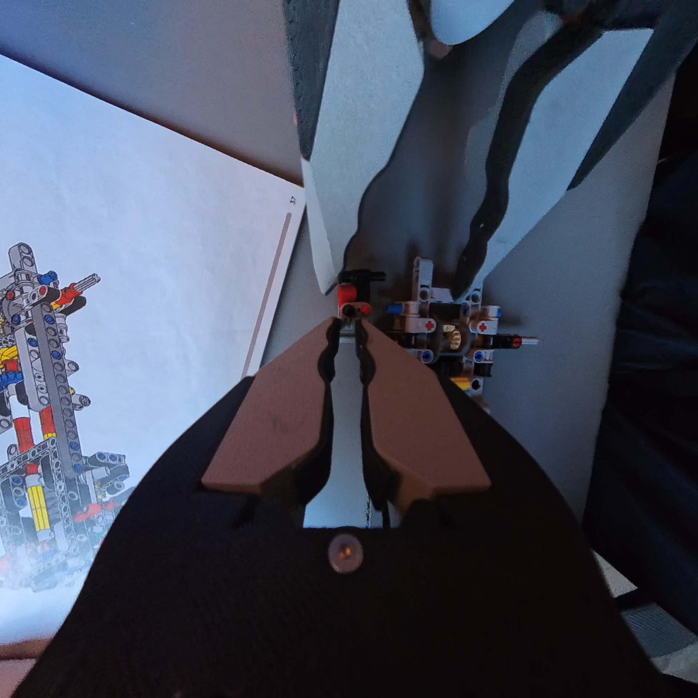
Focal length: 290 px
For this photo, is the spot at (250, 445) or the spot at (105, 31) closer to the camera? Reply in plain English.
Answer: The spot at (250, 445) is nearer.
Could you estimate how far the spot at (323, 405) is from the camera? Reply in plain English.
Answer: 8.6 centimetres or so.
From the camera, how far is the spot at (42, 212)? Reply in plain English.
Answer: That's 12.0 centimetres.
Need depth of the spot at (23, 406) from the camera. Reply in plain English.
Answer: The camera is 12.7 centimetres from the spot at (23, 406).
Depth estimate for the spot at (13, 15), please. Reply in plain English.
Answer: About 11.0 centimetres.
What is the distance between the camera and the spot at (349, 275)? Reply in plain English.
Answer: It's 14.6 centimetres away.
